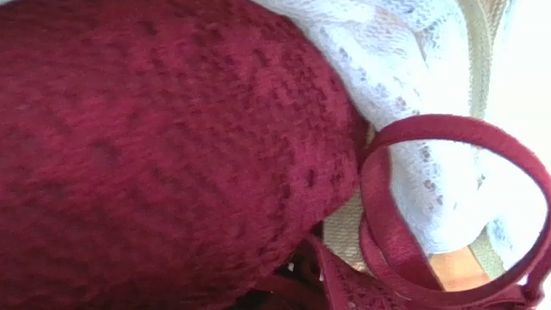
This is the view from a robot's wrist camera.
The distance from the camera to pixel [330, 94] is 101 millimeters.
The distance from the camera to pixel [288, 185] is 93 millimeters.
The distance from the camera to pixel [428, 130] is 108 millimeters.
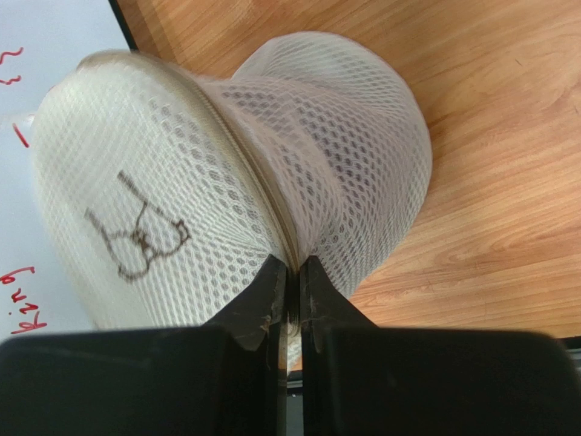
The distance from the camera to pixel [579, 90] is 203 millimeters.
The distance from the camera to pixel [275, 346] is 74 millimeters.
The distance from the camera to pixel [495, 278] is 260 millimeters.
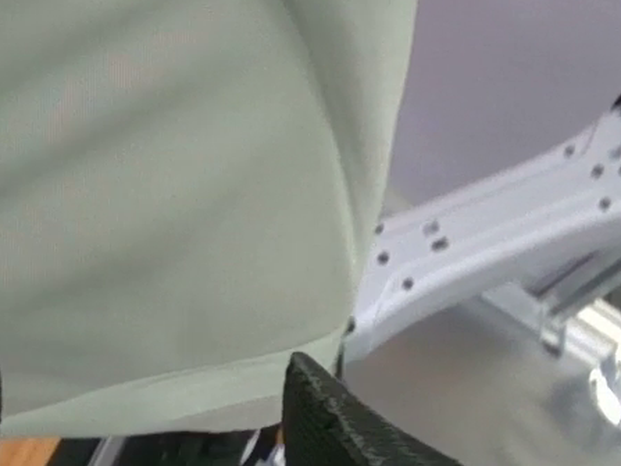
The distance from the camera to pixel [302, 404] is 126 millimeters.
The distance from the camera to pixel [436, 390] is 709 millimeters.
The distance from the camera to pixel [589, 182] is 488 millimeters.
